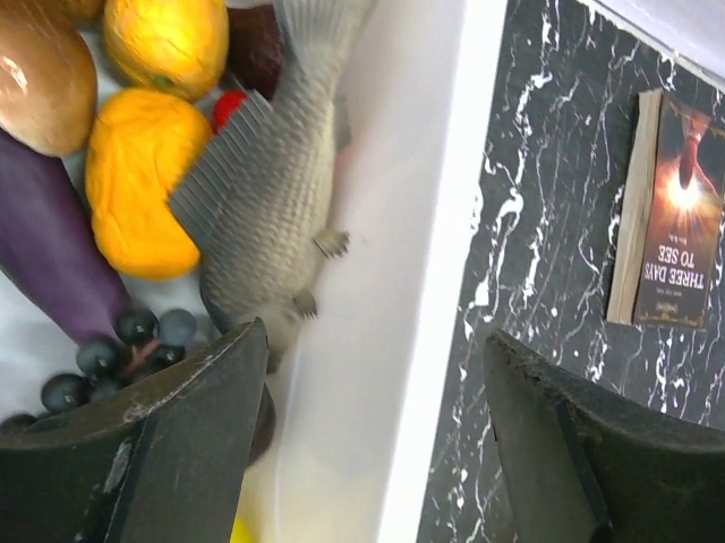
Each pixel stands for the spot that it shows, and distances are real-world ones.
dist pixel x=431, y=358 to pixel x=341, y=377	5.6 cm
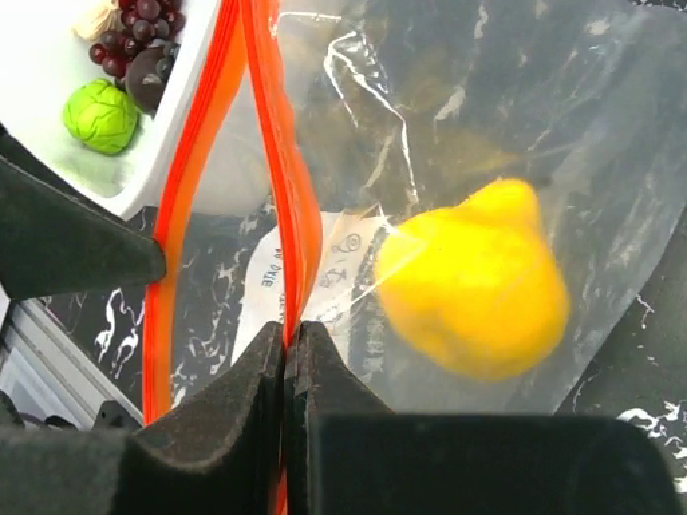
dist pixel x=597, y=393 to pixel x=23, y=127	53.2 cm
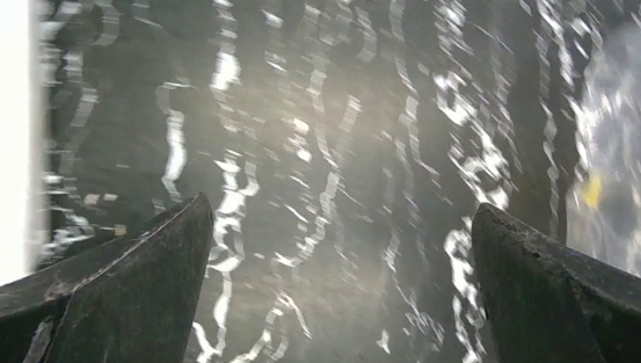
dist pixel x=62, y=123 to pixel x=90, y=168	3.6 cm
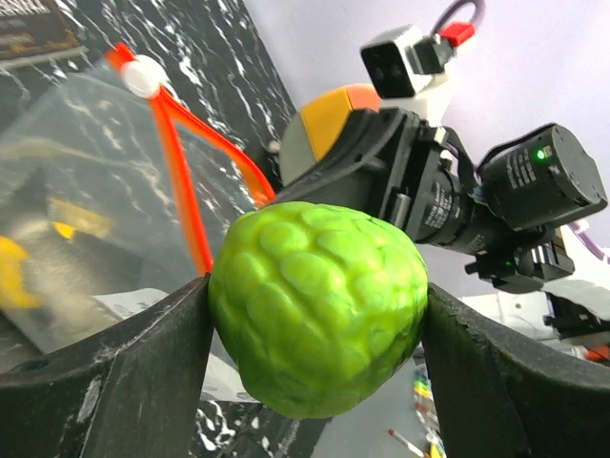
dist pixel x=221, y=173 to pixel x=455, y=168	36.6 cm
